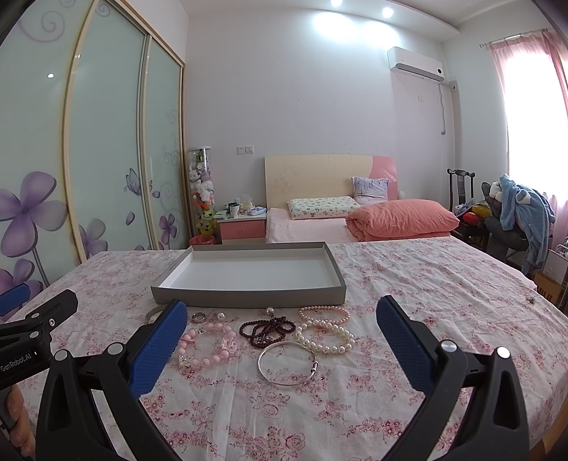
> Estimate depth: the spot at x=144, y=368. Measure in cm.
6 centimetres.
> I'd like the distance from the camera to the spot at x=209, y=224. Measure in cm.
225 centimetres.
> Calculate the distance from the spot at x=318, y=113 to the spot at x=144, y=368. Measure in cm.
258 centimetres.
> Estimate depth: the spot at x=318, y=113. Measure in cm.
223 centimetres.
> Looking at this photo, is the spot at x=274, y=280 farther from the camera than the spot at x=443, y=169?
No.
